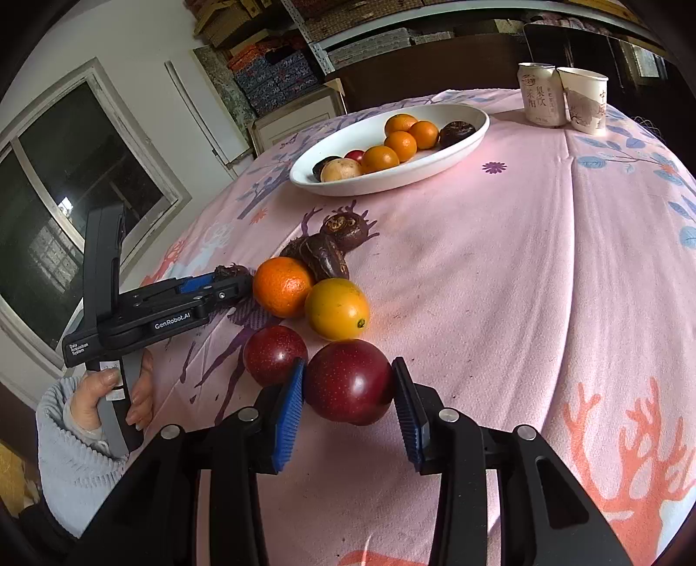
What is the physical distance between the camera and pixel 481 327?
129mm

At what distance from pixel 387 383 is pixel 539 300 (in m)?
0.096

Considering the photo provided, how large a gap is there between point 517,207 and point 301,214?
223mm

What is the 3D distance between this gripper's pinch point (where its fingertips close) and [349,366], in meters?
0.027

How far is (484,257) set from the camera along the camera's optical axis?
156mm

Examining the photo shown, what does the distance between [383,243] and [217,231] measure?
0.307 meters

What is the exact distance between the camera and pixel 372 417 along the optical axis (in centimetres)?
10.4

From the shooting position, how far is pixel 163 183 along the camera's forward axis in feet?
3.554

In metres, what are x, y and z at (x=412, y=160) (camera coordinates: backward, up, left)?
(-0.268, 0.153, -0.070)

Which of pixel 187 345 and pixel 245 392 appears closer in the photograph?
pixel 245 392

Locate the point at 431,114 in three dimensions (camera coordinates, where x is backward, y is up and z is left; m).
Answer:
(-0.316, 0.269, -0.121)

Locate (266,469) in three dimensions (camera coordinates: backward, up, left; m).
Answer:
(-0.063, -0.050, 0.024)

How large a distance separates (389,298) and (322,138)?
0.473 metres

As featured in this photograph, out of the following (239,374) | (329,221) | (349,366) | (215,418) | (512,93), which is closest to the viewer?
(349,366)

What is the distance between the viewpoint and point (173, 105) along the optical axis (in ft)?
3.000

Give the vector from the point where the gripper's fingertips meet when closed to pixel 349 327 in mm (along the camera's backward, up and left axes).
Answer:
(-14, 20, 1)

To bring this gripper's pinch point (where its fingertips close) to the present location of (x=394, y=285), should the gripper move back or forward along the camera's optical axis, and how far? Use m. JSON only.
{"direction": "forward", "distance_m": 0.045}

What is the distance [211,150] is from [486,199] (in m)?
1.534

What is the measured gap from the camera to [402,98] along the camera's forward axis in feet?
3.009

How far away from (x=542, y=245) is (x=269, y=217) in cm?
30.3

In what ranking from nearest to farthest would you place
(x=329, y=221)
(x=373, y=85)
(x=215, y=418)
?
(x=215, y=418), (x=329, y=221), (x=373, y=85)

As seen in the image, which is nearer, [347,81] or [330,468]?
[330,468]

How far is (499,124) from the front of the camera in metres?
0.269

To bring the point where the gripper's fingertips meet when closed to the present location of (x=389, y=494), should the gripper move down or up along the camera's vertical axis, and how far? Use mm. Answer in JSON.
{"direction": "down", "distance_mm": 50}

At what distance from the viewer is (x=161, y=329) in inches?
5.59

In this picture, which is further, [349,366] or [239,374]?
[239,374]

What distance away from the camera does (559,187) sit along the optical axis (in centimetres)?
16.0
